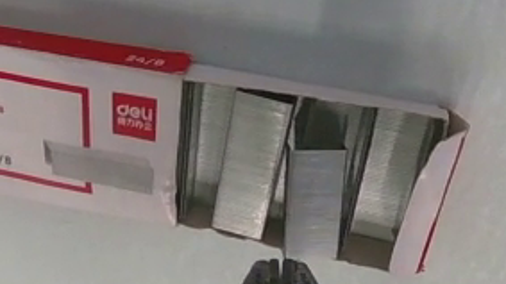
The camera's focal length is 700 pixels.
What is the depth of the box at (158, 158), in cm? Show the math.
True span ~ 3.9 cm
Edges: (147, 218), (180, 53)
Span in pixels = sqrt((180 - 147)**2 + (218 - 53)**2) = 168 px
Distance = focal length * true span / span in pixels = 700 * 3.9 / 168 = 16.2 cm
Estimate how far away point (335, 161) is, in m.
0.152
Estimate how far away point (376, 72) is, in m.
0.147
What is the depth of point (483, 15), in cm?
13.7
